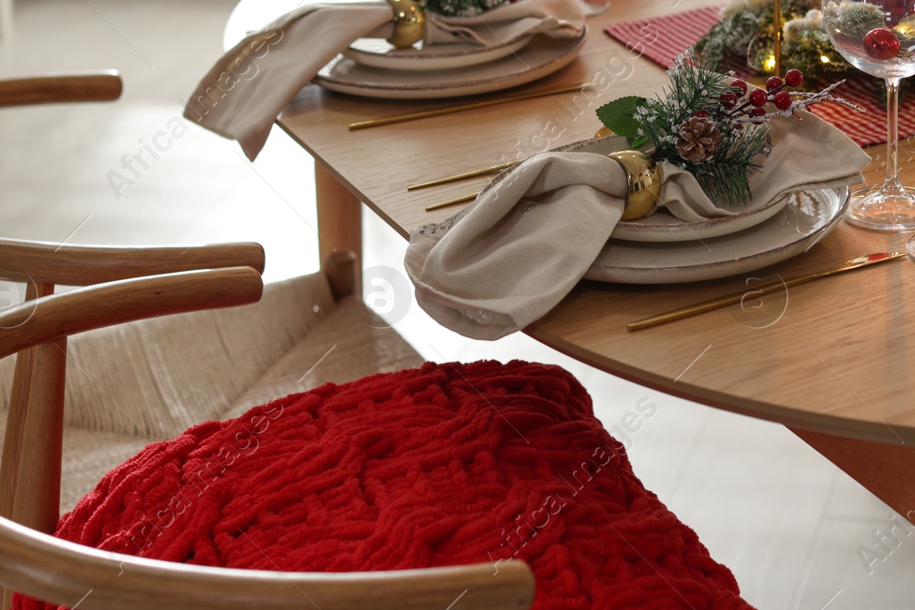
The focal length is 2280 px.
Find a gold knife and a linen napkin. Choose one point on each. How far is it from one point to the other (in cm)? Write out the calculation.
Gold knife: pixel (758, 291), depth ≈ 153.6 cm
Linen napkin: pixel (580, 220), depth ≈ 154.1 cm
Gap in the image plane ≈ 12.9 cm
Depth gap = 154.1 - 153.6 = 0.5 cm
Total distance = sqrt(gap in the image plane^2 + depth gap^2) = sqrt(12.9^2 + 0.5^2) = 12.9 cm
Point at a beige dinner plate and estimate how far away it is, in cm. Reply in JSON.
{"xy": [453, 78], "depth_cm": 188.9}
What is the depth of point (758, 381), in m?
1.435
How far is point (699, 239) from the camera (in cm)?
155.4
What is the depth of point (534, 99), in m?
1.887
